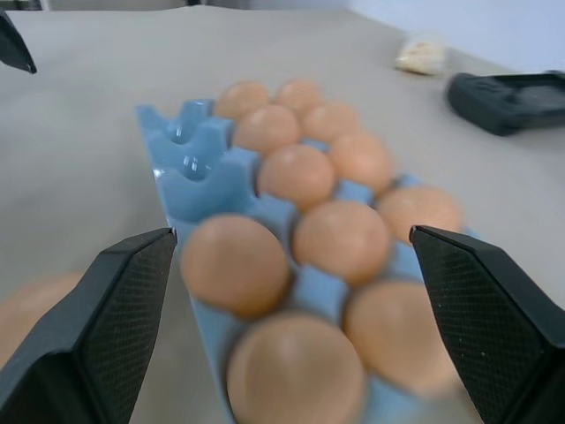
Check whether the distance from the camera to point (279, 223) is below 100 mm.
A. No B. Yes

A

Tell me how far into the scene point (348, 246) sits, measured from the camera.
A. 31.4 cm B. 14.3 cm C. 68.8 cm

B

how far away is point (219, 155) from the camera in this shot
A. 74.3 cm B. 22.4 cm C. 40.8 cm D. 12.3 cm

B

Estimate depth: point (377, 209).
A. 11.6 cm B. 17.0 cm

B

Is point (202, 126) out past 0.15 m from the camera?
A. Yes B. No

A

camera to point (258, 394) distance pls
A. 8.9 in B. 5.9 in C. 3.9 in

C

